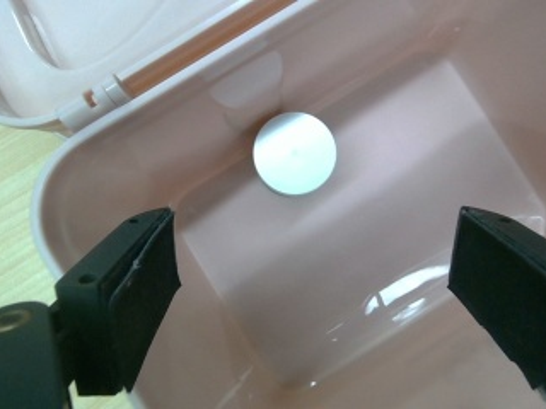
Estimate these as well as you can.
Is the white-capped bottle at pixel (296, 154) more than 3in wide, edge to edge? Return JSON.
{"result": false}
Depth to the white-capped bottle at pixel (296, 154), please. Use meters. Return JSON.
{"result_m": 0.179}
